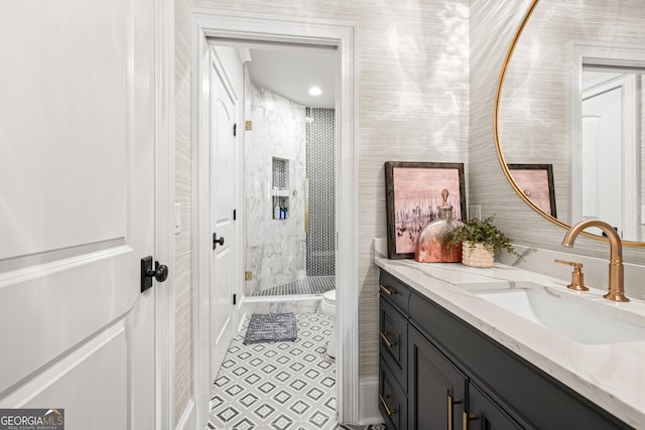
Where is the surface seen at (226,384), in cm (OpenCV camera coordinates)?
(-63, 111, 201)

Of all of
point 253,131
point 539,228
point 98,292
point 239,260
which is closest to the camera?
point 98,292

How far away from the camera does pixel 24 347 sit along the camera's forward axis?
53 centimetres

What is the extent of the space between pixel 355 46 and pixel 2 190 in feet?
5.22

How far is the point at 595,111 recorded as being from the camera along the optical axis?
3.57 feet

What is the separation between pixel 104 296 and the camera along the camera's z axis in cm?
77

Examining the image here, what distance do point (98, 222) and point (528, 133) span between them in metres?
1.65

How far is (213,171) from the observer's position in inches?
79.2

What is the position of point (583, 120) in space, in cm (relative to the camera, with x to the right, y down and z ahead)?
(96, -35, 113)

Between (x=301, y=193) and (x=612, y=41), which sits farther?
(x=301, y=193)

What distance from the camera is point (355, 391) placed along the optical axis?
1645 millimetres

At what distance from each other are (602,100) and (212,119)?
1889 mm

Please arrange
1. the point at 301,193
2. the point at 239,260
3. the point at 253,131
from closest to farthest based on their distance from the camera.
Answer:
the point at 239,260, the point at 253,131, the point at 301,193

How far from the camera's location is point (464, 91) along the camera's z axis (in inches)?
69.1

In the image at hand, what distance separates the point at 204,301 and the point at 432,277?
114 centimetres

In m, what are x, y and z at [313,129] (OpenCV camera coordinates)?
(-0.12, -1.23, 4.39)

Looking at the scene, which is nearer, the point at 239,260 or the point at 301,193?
the point at 239,260

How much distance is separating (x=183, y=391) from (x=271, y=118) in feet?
10.6

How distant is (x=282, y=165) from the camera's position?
4199 millimetres

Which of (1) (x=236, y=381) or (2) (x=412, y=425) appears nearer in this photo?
(2) (x=412, y=425)

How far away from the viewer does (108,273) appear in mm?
785

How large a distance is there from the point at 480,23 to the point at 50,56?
190 centimetres

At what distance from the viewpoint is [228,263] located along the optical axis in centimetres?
254
